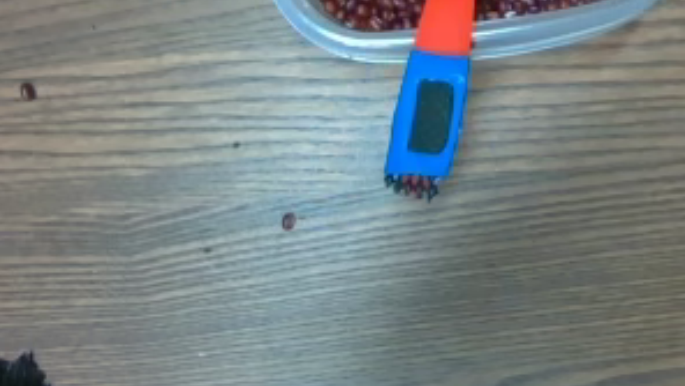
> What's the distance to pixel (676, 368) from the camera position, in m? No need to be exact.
Approx. 0.34 m.
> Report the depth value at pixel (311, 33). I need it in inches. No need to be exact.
Approx. 11 in.
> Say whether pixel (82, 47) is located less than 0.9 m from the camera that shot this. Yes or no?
Yes.
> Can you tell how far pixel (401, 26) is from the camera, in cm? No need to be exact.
Approx. 31 cm.
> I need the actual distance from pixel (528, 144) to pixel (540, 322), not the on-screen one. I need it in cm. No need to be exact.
Approx. 8 cm.
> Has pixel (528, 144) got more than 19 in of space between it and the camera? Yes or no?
No.
